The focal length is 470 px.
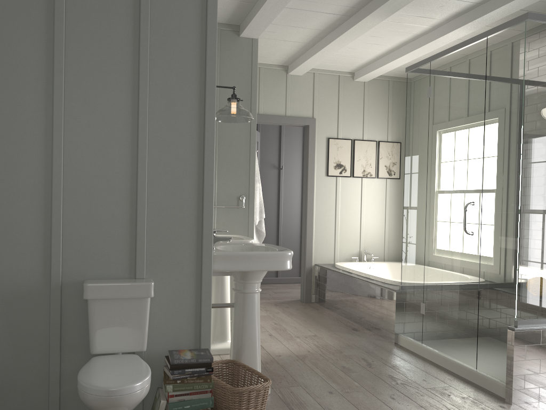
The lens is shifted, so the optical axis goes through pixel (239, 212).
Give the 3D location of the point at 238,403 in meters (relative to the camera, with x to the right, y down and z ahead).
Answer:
(-0.01, 1.00, 2.47)

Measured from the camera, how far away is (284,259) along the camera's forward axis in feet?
9.06

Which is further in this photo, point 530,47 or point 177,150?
point 530,47

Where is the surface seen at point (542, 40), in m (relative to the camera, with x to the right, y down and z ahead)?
(1.84, -1.05, 2.88)

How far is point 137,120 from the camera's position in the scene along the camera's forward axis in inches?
93.2

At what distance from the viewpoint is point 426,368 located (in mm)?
3438

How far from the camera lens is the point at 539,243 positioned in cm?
291

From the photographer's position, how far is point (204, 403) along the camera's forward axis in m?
2.31

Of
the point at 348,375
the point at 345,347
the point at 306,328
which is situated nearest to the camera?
the point at 348,375

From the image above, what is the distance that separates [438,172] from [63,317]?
283 centimetres

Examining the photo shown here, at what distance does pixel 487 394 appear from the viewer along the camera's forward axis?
2990 mm

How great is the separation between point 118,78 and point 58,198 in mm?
658

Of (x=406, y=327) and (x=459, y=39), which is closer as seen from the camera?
(x=406, y=327)

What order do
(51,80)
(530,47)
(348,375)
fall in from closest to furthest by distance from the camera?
(51,80) < (530,47) < (348,375)

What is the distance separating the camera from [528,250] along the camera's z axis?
2.89 metres

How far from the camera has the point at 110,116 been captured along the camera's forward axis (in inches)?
91.8

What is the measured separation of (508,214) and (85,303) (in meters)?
2.56

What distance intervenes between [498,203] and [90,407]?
266 cm

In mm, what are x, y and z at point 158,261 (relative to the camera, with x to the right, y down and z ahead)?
(-419, 253, 2410)

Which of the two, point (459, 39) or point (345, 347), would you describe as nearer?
point (345, 347)

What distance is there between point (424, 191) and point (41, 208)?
2852 mm

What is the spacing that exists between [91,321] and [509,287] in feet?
8.14

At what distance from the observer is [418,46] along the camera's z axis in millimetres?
4498
